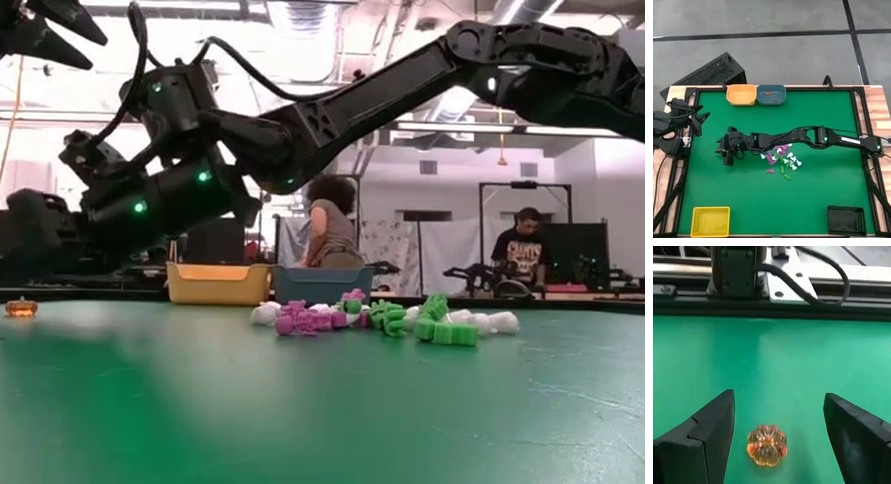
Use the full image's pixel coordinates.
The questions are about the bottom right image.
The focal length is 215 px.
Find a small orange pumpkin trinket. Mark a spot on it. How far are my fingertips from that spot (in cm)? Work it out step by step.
Where the fingertips would meet: at (782, 402), depth: about 10.9 cm
Small orange pumpkin trinket: at (766, 445), depth: about 11.8 cm
Forward = object depth - fingertip depth = 11.8 - 10.9 = 0.9 cm
Right of the fingertips: about -0.7 cm
Down from the fingertips: about 2.6 cm
Total distance = sqrt(forward^2 + right^2 + down^2) = sqrt(0.9^2 + (-0.7)^2 + 2.6^2) = 2.8 cm
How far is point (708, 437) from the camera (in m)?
0.067
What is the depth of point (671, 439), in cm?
6.2
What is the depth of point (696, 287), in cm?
25.1
